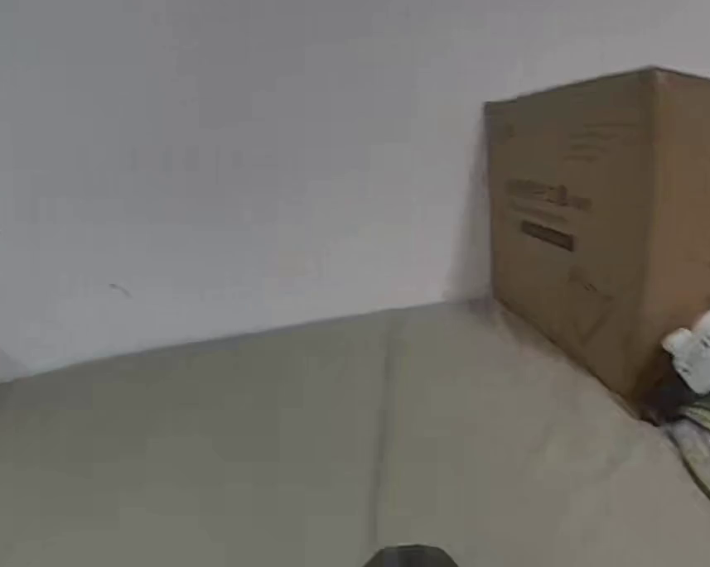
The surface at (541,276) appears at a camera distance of 90.3 centimeters.
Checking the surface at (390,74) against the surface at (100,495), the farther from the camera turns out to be the surface at (390,74).
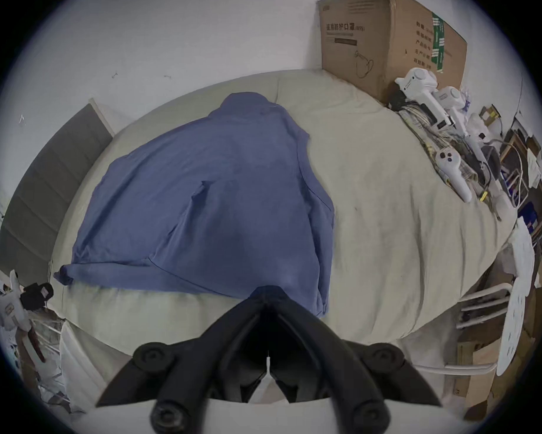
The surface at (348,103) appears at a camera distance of 39.7 centimeters.
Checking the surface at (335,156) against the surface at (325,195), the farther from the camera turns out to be the surface at (335,156).
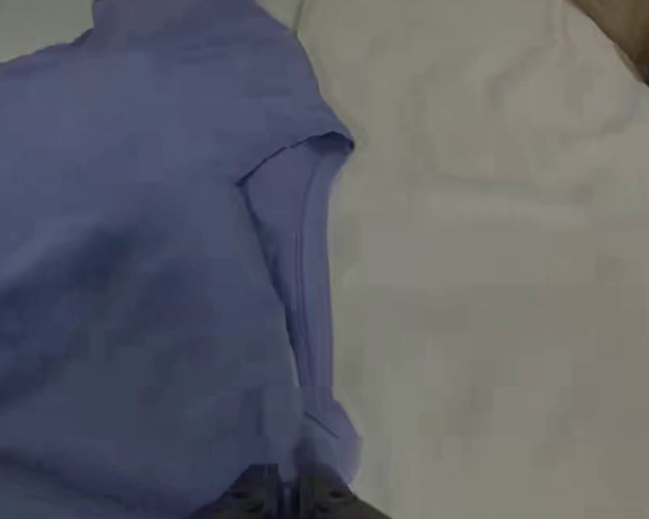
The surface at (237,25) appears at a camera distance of 34.6 centimeters.
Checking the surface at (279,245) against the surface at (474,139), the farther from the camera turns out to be the surface at (474,139).
